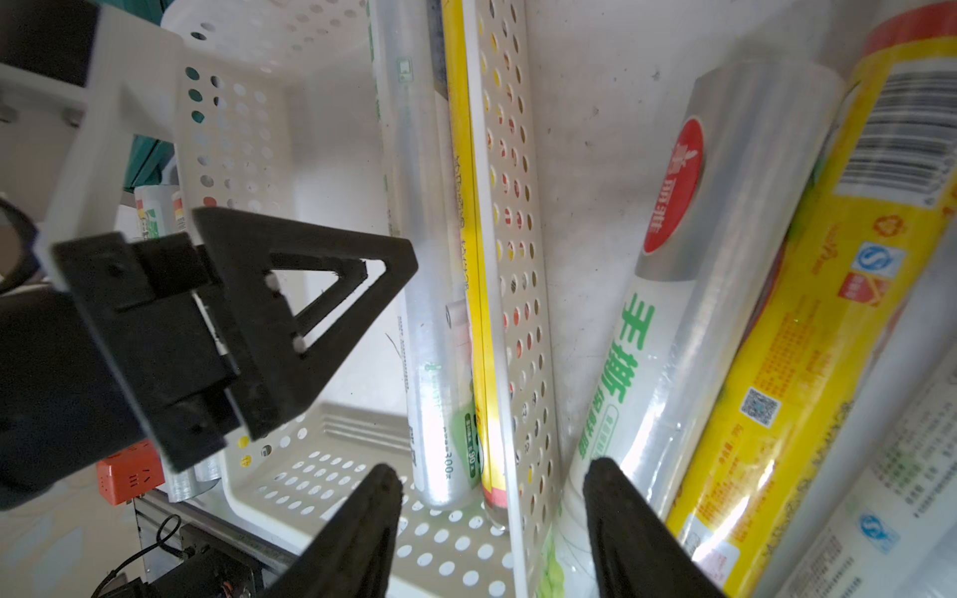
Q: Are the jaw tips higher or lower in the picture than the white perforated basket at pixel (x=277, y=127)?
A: The jaw tips are lower in the picture.
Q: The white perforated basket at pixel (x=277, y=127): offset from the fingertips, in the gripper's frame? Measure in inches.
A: It's 7.0 in left, 3.1 in up and 9.9 in forward.
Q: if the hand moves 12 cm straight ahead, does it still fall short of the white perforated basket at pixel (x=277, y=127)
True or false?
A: True.
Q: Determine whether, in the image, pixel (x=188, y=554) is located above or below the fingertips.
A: In the image, pixel (x=188, y=554) is below the fingertips.
